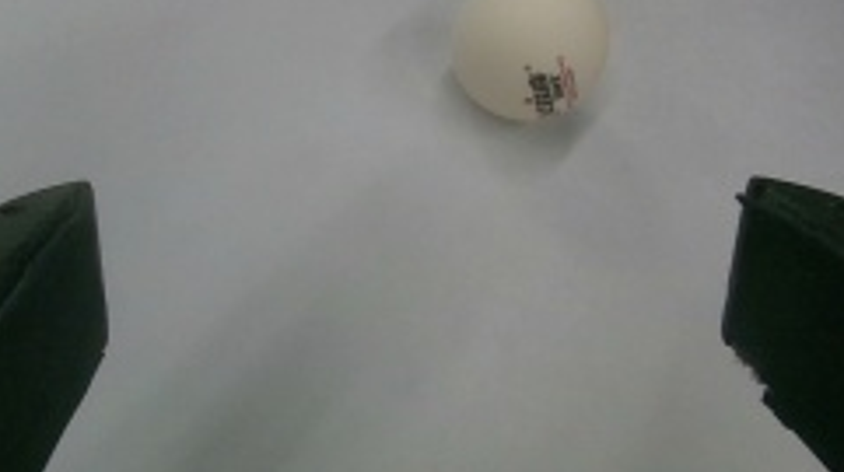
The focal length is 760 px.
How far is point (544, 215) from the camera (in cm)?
19.3
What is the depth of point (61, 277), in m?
0.080
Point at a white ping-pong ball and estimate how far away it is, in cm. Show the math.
Location: (534, 22)
Opposite edges: (453, 43), (607, 43)
Apparent size = 607 - 453 = 154 px
Physical size ≈ 3.7 cm
Depth = focal length * physical size / apparent size = 760 * 3.7 / 154 = 18.3 cm
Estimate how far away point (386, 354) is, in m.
0.165
